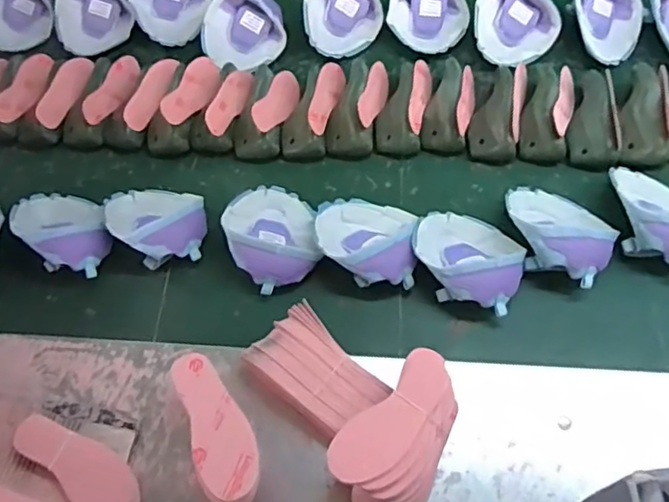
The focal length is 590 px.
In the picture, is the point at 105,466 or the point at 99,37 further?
the point at 99,37

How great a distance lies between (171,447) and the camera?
0.649 meters

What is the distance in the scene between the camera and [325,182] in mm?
841

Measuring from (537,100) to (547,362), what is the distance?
0.373 m

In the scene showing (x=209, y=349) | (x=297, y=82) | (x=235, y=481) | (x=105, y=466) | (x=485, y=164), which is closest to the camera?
(x=235, y=481)

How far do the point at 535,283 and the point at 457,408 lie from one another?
0.211 meters

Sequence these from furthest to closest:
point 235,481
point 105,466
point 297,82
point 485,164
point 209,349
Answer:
point 297,82 > point 485,164 > point 209,349 > point 105,466 > point 235,481

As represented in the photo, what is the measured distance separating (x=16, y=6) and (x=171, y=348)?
0.706m

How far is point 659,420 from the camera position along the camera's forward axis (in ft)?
2.183

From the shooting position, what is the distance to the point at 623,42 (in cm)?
92.9

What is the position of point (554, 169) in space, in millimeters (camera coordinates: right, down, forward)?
(307, -114, 839)

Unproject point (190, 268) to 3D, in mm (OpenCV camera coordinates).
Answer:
(-191, 23, 781)

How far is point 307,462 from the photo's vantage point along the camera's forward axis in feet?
2.099

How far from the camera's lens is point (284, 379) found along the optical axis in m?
0.631

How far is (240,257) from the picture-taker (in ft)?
2.405

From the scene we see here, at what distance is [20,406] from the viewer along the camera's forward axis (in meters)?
0.673

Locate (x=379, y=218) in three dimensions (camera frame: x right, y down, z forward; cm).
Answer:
(6.0, -4.3, 79.2)

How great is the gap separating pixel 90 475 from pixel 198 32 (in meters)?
0.705

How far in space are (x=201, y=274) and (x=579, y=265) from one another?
46.8 cm

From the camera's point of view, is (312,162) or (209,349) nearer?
(209,349)

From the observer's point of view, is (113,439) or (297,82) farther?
(297,82)

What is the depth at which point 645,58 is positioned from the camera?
913 millimetres

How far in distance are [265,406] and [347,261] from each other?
0.636 feet
